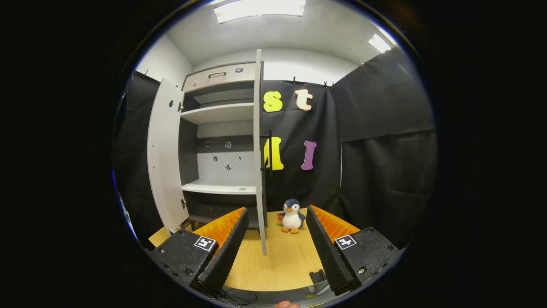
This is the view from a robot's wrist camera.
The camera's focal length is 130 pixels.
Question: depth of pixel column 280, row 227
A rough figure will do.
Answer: 70 centimeters

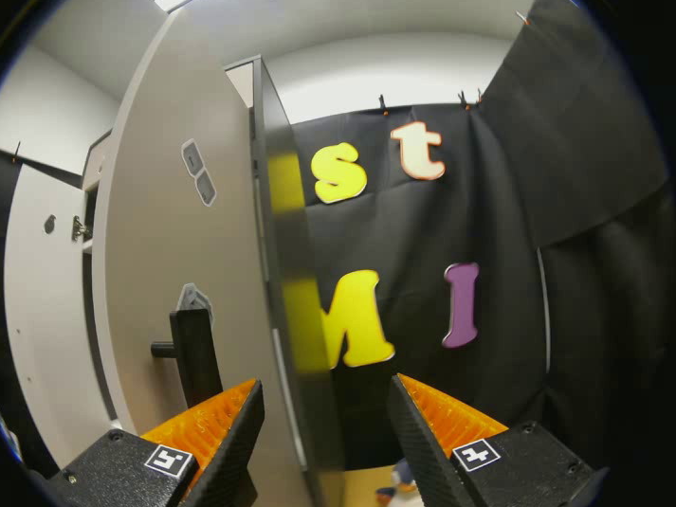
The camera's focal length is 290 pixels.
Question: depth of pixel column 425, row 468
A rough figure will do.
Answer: 7 centimeters

